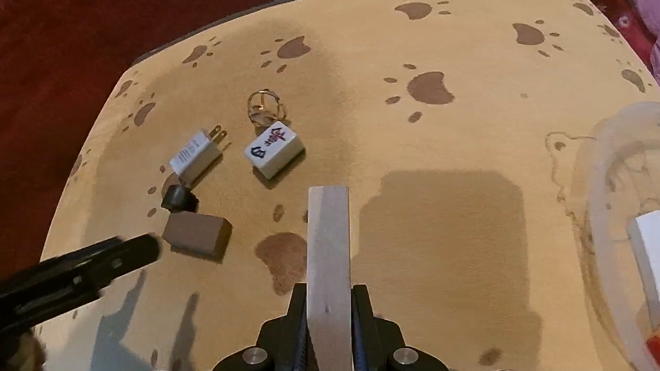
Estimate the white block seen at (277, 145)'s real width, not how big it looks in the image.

Best guess: 3.9 cm.

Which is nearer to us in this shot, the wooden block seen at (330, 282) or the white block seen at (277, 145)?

The wooden block is closer.

